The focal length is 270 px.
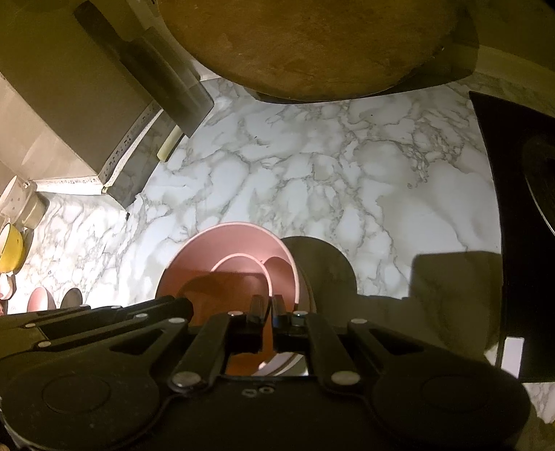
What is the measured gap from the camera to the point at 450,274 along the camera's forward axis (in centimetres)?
21.8

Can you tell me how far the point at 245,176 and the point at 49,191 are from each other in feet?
1.56

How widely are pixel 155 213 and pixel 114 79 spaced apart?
0.745 ft

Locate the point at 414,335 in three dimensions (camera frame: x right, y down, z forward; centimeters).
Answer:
(12.1, 9.4, 20.2)

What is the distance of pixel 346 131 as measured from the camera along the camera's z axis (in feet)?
1.12

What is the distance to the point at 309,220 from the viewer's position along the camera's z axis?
11.35 inches

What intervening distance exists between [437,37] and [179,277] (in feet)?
1.37

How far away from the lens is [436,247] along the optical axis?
9.24 inches

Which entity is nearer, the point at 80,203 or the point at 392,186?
the point at 392,186

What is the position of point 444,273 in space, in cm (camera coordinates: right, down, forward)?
(16.0, 4.3, 22.0)

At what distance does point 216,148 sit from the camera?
39.3 cm

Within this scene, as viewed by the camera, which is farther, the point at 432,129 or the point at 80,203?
the point at 80,203

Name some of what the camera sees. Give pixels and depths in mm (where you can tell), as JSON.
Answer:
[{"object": "yellow cup", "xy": [6, 247]}, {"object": "small pink bowl", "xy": [41, 297], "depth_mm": 279}]

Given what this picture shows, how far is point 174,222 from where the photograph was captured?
0.34 meters

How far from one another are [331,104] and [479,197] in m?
0.25

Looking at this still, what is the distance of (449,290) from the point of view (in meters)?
0.21

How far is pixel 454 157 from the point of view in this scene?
0.913 feet

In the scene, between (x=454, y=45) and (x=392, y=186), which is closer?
(x=392, y=186)
